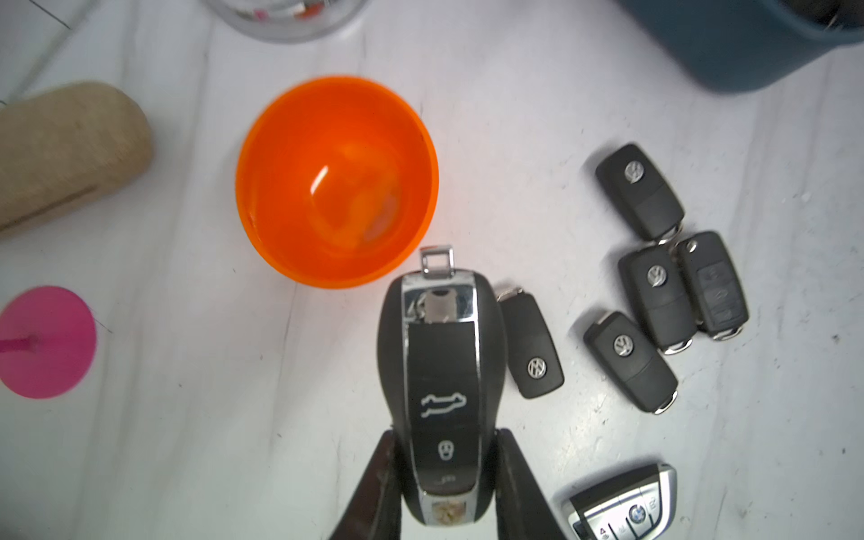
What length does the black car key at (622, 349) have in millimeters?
70
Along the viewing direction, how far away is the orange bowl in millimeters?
208
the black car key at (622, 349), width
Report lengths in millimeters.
33
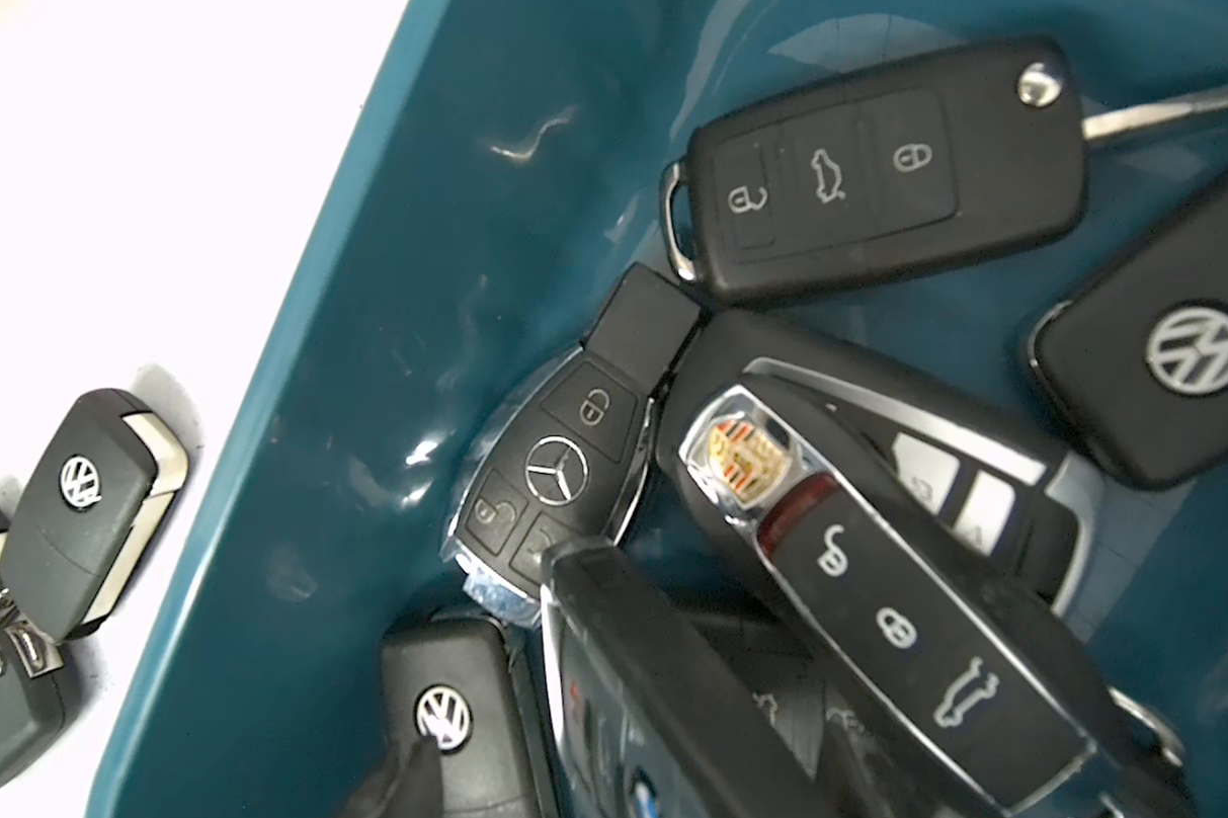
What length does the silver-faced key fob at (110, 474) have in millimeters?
63
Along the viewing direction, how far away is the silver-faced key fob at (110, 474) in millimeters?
172
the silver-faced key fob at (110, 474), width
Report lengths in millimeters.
34
